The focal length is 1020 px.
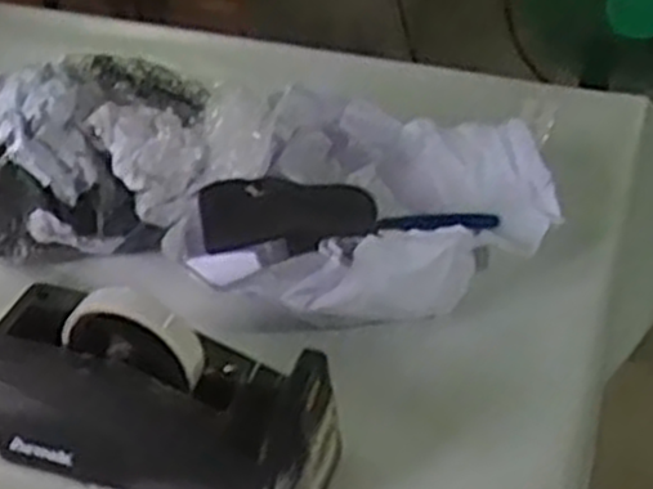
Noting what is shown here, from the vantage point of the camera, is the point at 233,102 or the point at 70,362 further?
the point at 233,102

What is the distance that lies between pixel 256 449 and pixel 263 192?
0.211m

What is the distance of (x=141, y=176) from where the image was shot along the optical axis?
723 mm

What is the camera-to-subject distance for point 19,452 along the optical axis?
0.596 meters

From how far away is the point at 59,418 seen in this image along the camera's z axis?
22.69 inches

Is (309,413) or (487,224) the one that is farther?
(487,224)

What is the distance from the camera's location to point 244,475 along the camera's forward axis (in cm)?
55.9

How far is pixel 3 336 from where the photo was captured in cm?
56.3

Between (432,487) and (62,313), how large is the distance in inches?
10.12

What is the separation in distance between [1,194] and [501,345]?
37.2cm

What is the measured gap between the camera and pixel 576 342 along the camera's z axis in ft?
2.385

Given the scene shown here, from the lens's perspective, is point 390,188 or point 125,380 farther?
point 390,188

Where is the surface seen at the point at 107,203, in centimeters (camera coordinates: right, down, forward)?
(-16.0, -2.9, 73.8)

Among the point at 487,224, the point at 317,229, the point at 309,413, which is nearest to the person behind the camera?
the point at 309,413

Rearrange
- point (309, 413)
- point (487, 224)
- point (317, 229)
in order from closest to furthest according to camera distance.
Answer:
point (309, 413), point (317, 229), point (487, 224)

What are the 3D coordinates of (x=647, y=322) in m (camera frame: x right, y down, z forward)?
(0.301, 0.074, 0.970)

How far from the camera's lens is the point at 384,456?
64.8 centimetres

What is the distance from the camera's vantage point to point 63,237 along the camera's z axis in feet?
2.437

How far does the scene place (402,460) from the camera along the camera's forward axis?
650 millimetres

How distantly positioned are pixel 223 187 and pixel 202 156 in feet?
0.086

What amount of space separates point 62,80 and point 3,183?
0.276 ft

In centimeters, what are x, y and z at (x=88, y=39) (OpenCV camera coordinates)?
(-26.4, -22.7, 113.2)

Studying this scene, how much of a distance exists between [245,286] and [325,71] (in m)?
0.464
